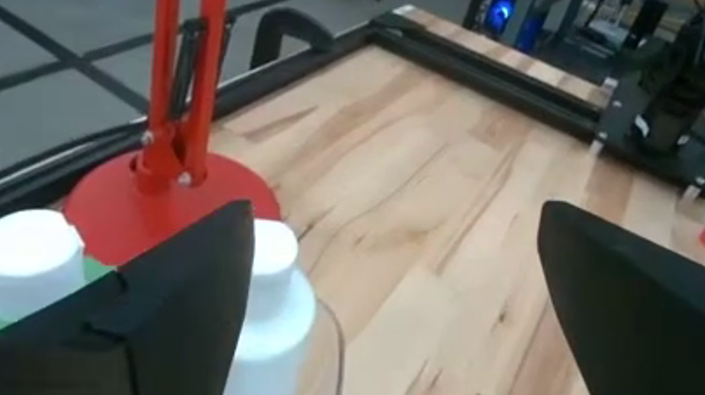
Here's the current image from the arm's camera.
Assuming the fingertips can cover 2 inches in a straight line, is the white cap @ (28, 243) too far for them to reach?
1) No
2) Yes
2) Yes
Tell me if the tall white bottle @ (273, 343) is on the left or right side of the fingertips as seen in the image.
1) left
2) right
1) left
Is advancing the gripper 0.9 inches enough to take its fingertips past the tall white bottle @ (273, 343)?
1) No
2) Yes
1) No
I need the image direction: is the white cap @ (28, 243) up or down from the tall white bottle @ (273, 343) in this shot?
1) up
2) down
1) up
